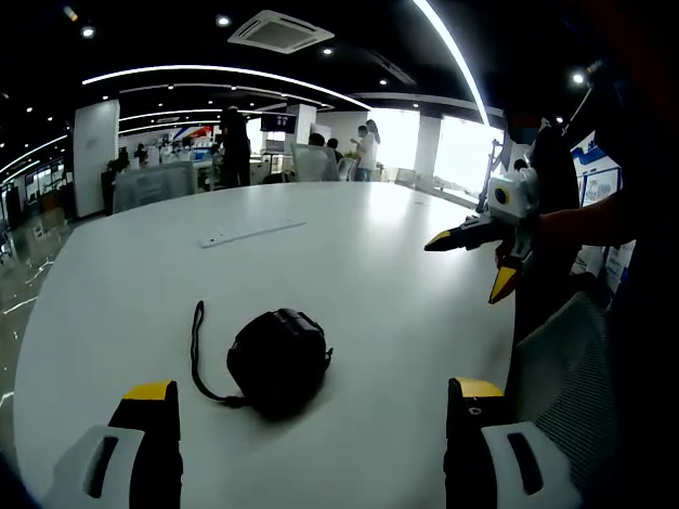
Next, the distance between the point at (456, 186) and the point at (294, 272). In feet, please. A rough figure will do. Return JSON.
Answer:
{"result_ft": 17}
depth of the point at (456, 186) relative to the point at (300, 169), how much more
In feet, please. A rough figure will do. Return JSON.
Answer:
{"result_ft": 10}
please estimate depth for the point at (210, 104)
In feet, please. A rough figure will do. Return JSON.
Answer:
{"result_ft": 16}
Depth check: is the point at (358, 106) in front of the point at (352, 416) from the camera's point of view? Return JSON.
Answer:
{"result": false}
Looking at this photo, what's the depth of the point at (260, 312), in feet? A rough figure will do. Return JSON.
Answer:
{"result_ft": 1}
